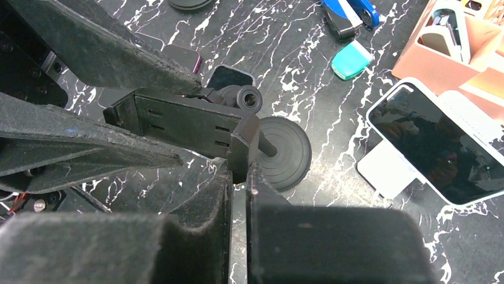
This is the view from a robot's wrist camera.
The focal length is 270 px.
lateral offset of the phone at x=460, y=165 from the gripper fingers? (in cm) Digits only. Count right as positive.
22.8
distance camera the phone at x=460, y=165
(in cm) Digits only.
28.9
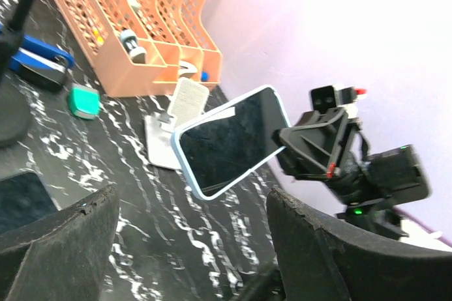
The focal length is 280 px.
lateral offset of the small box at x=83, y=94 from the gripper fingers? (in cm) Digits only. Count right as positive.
-17.8
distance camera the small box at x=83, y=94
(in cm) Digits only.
44.6
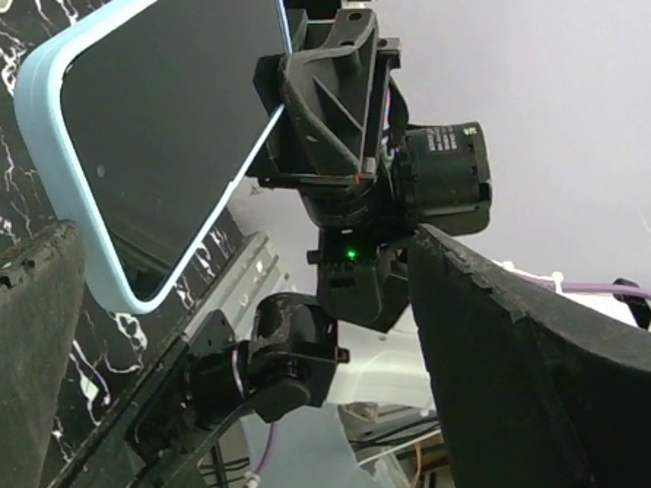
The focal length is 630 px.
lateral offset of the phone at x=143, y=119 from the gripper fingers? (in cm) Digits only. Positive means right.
-2.6
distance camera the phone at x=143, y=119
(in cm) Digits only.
16.4
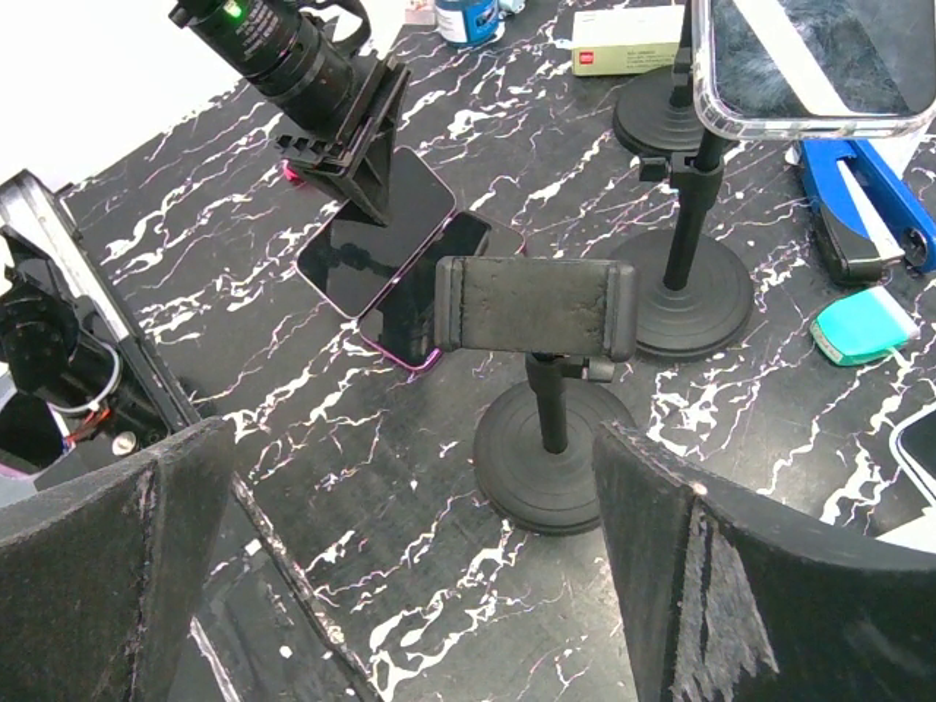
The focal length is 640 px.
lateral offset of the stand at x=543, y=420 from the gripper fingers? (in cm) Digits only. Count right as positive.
6.8
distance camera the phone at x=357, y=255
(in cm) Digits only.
54.7
